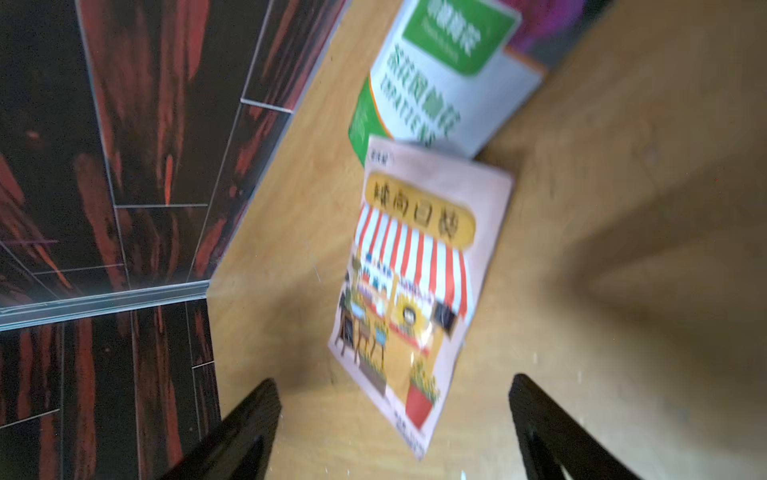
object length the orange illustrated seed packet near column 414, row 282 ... 17.8 centimetres
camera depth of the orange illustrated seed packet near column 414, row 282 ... 16.5 centimetres
